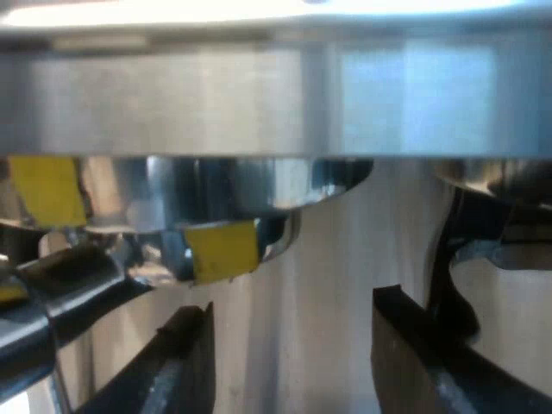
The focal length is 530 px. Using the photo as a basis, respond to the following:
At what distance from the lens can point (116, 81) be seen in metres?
0.07

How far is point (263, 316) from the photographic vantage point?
0.643ft

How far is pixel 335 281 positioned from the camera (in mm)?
188

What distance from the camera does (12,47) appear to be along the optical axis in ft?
0.22

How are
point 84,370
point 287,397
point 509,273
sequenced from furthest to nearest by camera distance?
point 84,370, point 287,397, point 509,273

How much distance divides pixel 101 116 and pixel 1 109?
15 mm

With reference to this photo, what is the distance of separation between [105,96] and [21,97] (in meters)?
0.01

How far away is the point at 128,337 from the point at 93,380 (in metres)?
0.03

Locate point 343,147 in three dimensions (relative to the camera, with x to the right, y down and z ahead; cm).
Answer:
(0.7, -0.8, 6.4)

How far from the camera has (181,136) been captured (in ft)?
0.22

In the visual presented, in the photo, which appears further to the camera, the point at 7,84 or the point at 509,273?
the point at 509,273

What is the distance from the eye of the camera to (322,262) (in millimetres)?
187

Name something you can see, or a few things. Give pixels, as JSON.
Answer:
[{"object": "dark handle", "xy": [60, 297]}]

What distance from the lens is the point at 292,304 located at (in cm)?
19.3

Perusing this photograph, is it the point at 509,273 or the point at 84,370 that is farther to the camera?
the point at 84,370

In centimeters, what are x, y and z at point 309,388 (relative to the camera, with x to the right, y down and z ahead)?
(1.0, 6.6, 20.3)

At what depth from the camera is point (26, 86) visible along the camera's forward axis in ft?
0.22

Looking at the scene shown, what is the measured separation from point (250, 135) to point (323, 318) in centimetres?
13.6
